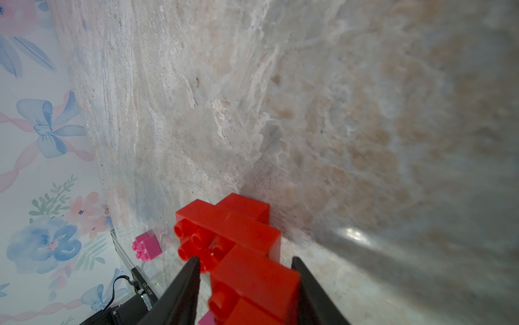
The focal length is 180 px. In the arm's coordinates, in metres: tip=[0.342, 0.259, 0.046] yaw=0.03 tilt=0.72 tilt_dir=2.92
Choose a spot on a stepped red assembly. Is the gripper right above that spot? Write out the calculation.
Stepped red assembly: at (239, 224)
Going straight down, the gripper lands at: (282, 233)
Offset right in the image ≈ -0.008 m
Offset up in the image ≈ 0.019 m
Image right, in the arm's axes = (cos(yaw), sin(yaw)) = (cos(0.03), sin(0.03)) = (1.000, 0.030)
Image up, in the arm's axes = (-sin(yaw), cos(yaw)) = (-0.030, 1.000)
Move = offset right · image right + offset up · image up = -0.008 · (1.000, 0.030) + 0.019 · (-0.030, 1.000) = (-0.009, 0.019) m
Goal = tip + move = (0.342, 0.259) + (-0.009, 0.019) = (0.333, 0.278) m
Distance to move = √((-0.009)² + 0.019²) = 0.021 m
Lined up (within 0.02 m)? 0.021 ≥ 0.02, so no
